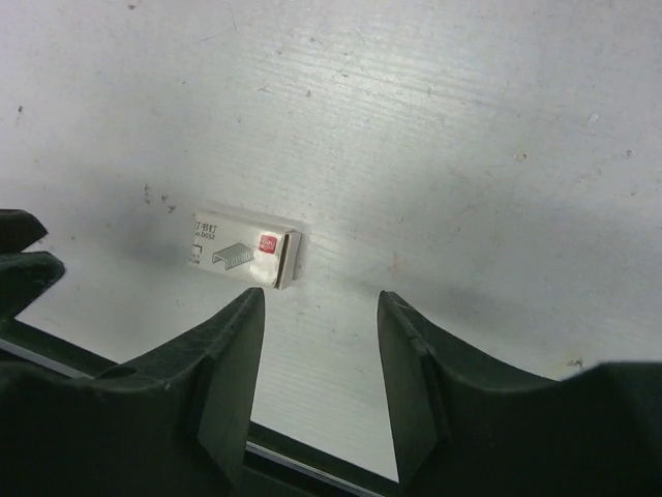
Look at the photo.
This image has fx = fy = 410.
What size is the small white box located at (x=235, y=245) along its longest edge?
It comes to about 2.1 inches.
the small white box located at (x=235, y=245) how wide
1.2 inches
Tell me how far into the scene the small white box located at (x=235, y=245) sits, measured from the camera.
I'd estimate 8.2 inches.
